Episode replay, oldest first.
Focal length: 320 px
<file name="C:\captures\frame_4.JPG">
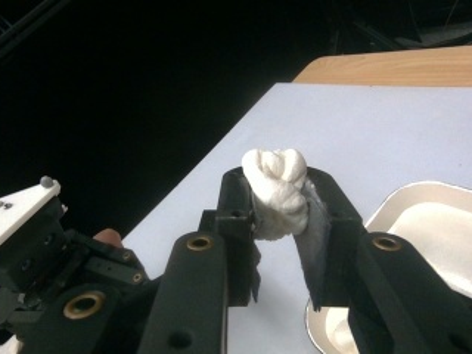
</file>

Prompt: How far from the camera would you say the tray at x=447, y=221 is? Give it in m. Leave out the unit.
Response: 0.233

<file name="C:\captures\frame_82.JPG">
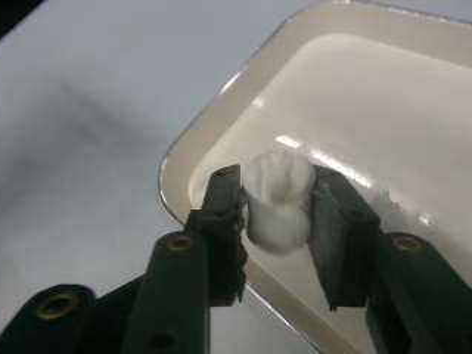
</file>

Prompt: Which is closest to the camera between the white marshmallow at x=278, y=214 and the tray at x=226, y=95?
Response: white marshmallow

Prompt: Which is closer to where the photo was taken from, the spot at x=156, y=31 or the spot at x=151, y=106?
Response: spot at x=151, y=106

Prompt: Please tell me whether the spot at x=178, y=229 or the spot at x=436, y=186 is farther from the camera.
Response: spot at x=178, y=229

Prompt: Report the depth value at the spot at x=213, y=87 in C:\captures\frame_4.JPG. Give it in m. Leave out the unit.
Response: 1.139

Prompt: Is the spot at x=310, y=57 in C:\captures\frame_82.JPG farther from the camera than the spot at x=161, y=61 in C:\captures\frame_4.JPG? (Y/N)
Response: N

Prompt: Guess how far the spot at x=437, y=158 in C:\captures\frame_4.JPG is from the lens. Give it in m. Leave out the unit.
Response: 0.277

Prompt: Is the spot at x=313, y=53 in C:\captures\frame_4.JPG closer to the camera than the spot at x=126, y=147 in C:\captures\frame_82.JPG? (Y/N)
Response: N

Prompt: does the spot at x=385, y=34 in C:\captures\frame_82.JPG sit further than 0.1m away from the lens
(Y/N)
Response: Y

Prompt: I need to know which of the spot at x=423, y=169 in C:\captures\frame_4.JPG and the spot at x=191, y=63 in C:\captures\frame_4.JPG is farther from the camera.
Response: spot at x=191, y=63 in C:\captures\frame_4.JPG

